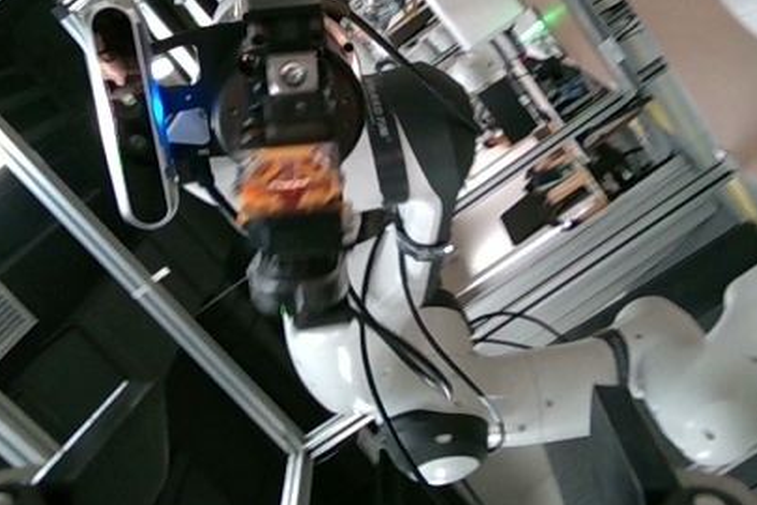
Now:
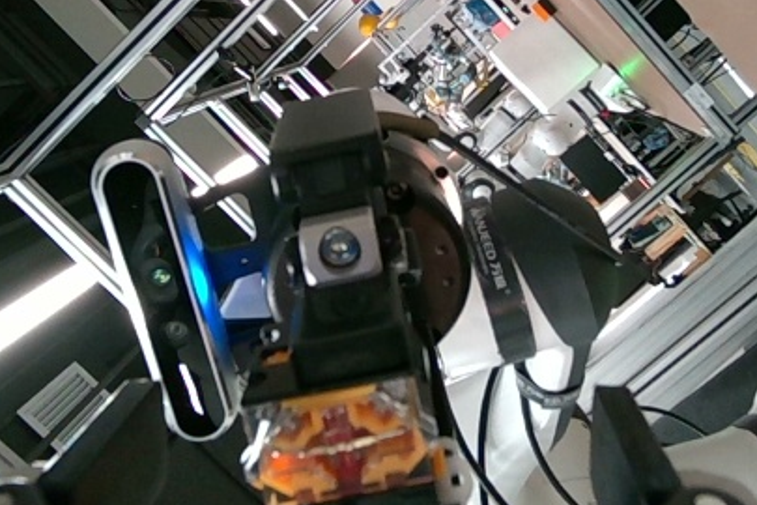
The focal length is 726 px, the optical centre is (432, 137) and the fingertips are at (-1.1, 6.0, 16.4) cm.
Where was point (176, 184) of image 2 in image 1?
[145, 31]
